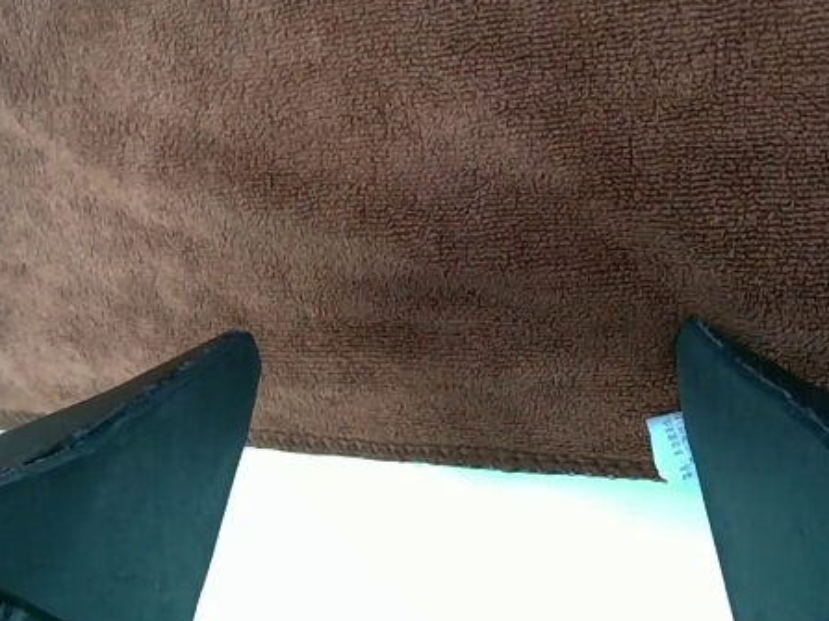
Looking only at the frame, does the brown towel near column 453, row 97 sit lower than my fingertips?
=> No.
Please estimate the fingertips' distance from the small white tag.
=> 4.8 cm.
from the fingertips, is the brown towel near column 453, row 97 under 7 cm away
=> Yes.
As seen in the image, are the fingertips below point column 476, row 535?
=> No.
